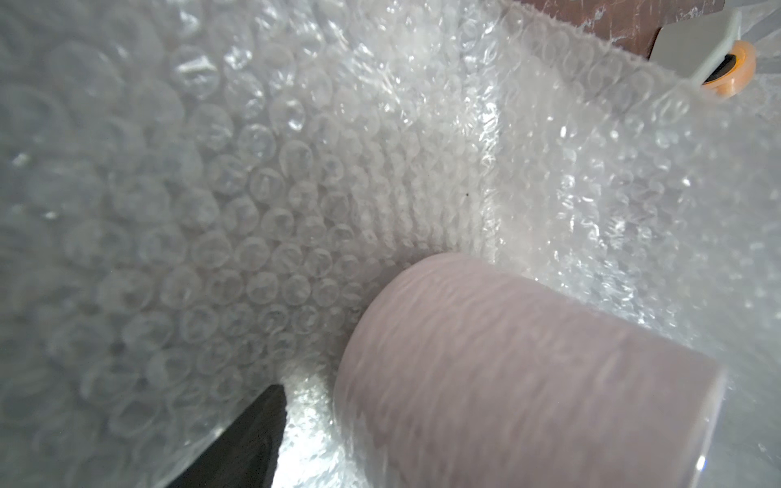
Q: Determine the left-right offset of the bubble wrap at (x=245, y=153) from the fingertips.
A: Left 4.1 cm
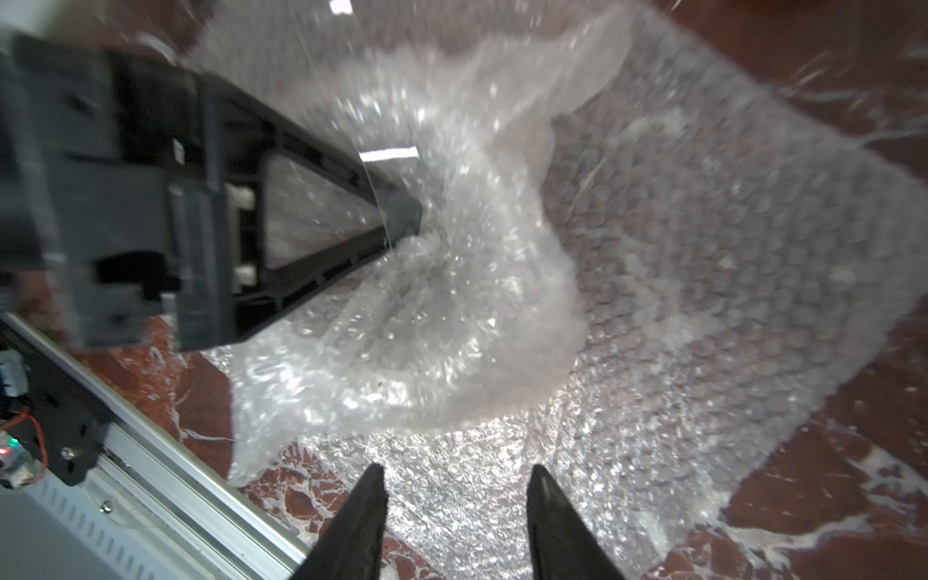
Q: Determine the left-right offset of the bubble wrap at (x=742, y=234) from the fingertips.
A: Right 14.3 cm
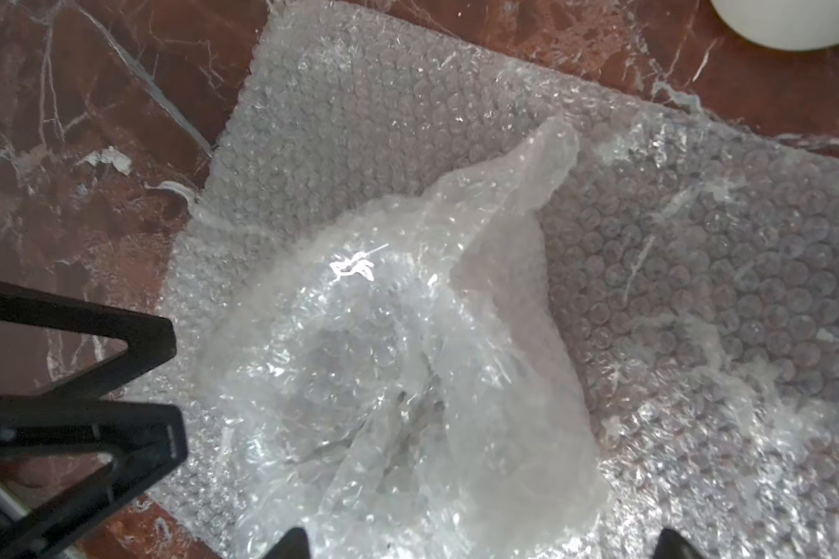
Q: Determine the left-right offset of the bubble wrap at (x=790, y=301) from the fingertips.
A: Right 13.3 cm
